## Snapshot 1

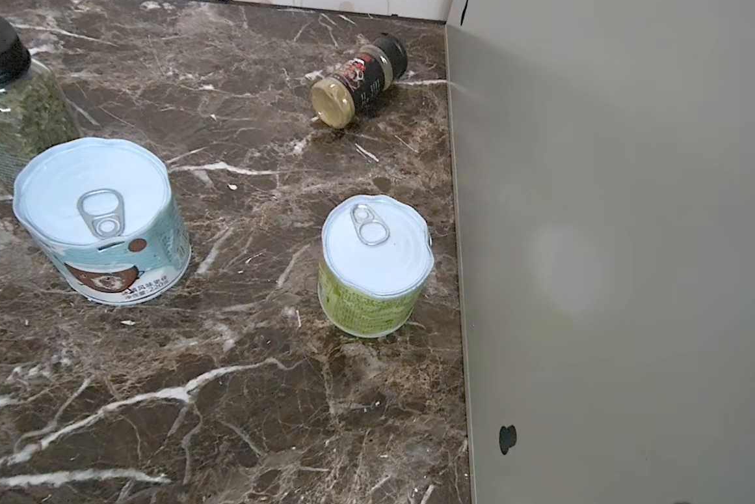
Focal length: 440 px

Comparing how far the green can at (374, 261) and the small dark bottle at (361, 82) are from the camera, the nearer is the green can.
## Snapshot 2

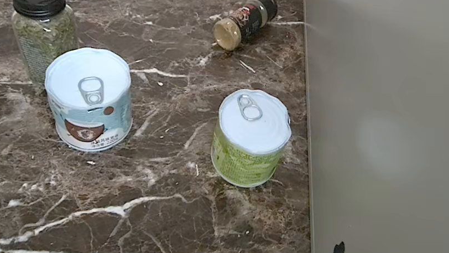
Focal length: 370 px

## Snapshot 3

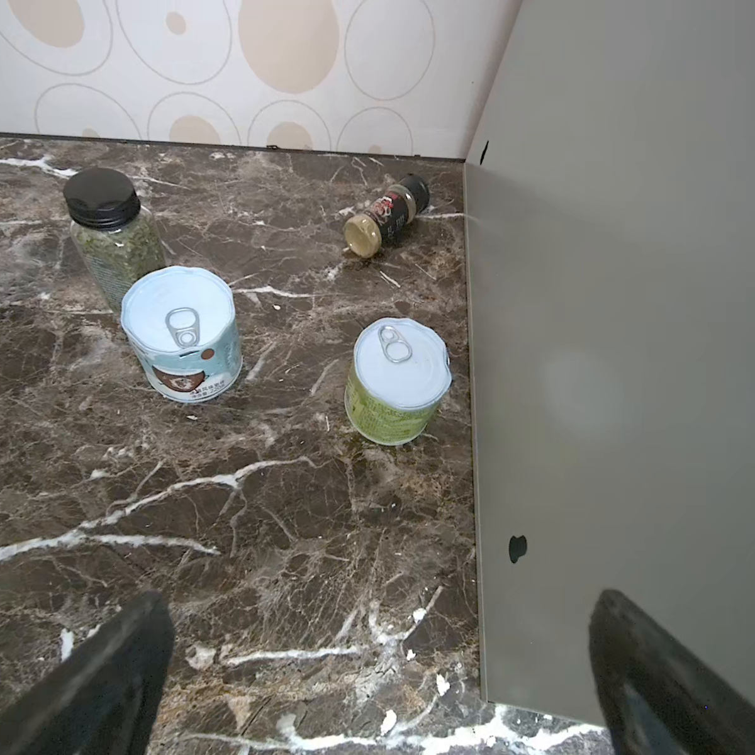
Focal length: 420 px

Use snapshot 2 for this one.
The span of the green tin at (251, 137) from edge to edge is 2.7 inches.
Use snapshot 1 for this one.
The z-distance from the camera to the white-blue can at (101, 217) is 9.6 inches.
